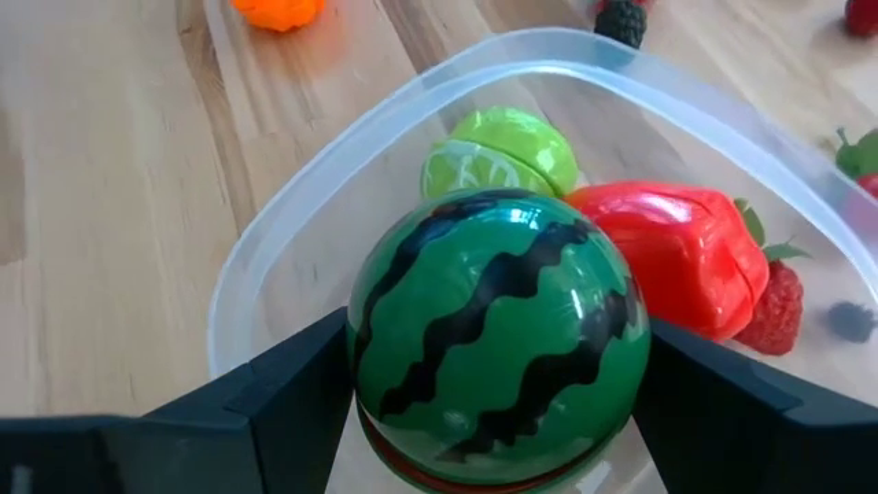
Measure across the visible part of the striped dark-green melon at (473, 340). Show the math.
Physical size: about 5.4 cm
Edge pixels: (347, 340), (650, 340)
Size in the image = 650 - 347 = 303 px
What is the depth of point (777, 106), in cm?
19.4
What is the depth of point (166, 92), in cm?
20.6
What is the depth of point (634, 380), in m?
0.075
